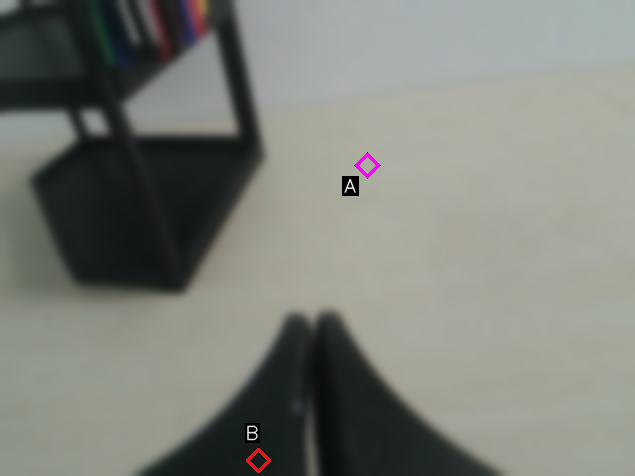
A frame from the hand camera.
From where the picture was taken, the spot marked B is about 6.1 centimetres away.
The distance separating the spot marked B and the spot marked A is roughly 48.9 centimetres.
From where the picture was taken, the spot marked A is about 53.7 centimetres away.
